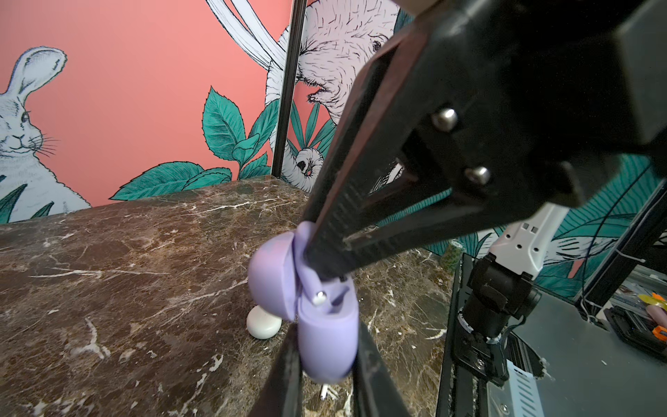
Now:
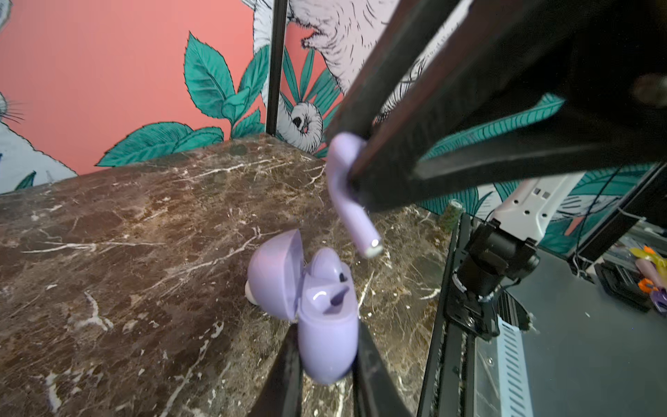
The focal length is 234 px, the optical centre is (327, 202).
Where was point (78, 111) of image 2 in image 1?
[103, 149]
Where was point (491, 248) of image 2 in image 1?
[490, 282]
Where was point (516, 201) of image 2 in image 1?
[508, 236]
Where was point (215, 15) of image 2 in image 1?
[235, 73]
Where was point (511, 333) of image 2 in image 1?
[525, 379]
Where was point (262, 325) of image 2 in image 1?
[262, 360]
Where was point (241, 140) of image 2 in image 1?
[248, 181]
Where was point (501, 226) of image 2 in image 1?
[497, 260]
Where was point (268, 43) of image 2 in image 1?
[278, 97]
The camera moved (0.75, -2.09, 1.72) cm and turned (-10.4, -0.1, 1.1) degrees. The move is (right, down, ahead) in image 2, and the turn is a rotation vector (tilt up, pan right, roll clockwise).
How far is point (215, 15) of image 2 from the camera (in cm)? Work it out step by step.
Match in image 1: (235, 73)
Lens distortion: small, but non-square pixels can throw off triangulation
Estimated depth ≈ 63.8 cm
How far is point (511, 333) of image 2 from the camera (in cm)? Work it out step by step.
Match in image 1: (525, 379)
Lens distortion: small, but non-square pixels can throw off triangulation
Estimated depth ≈ 39.2 cm
